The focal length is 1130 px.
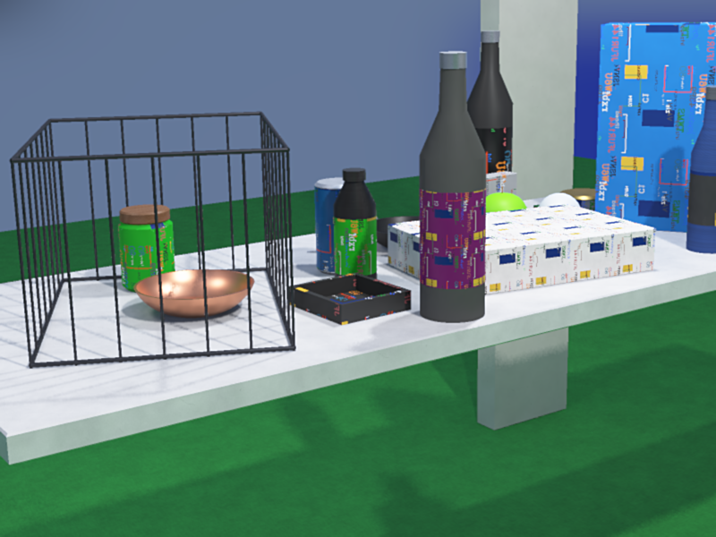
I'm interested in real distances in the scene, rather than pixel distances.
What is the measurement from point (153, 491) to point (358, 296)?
57.88 inches

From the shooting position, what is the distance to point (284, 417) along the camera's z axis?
123.40 inches

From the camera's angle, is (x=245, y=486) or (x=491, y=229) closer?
(x=491, y=229)

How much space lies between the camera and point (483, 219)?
1.276 metres

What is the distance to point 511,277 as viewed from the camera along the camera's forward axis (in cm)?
140.8

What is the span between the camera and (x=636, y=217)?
5.738 ft

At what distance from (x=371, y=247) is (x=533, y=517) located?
1.281 meters

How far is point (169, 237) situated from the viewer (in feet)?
4.706

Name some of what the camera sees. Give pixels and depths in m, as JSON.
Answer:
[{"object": "bottle", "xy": [452, 206], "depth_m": 1.251}]

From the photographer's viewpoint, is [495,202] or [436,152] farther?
[495,202]

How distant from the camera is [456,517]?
252.6cm

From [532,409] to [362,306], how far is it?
187.6cm

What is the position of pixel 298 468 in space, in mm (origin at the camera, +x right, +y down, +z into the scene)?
(-148, 496, 2800)

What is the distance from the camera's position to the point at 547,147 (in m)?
2.922

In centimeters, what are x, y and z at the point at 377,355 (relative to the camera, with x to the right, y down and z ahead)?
(2.0, 9.3, 120.0)

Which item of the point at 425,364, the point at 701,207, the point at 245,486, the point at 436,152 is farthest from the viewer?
the point at 425,364

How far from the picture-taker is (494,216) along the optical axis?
158.6cm

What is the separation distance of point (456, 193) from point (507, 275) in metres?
0.198
